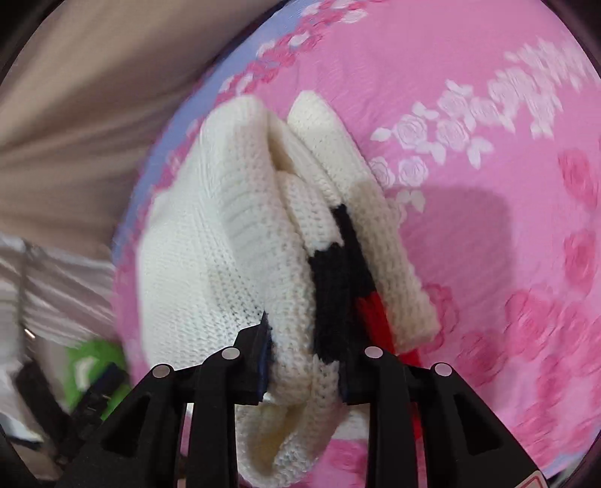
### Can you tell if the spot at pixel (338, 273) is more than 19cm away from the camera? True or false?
False

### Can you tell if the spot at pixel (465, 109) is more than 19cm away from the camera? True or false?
False

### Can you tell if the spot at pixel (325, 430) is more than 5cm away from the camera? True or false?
True

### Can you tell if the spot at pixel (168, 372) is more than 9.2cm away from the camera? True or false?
False

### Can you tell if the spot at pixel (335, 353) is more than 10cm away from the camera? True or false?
False

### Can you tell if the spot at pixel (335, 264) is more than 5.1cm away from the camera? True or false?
True

